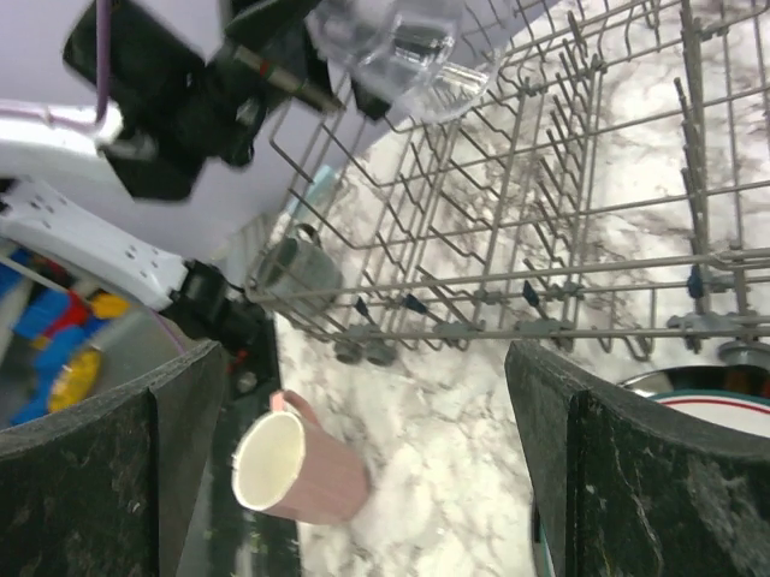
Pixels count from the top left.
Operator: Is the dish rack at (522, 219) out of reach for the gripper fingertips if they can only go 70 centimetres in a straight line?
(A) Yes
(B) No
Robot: B
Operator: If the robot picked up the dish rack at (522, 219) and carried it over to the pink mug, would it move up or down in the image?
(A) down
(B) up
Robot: A
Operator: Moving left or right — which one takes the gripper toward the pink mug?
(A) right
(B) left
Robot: B
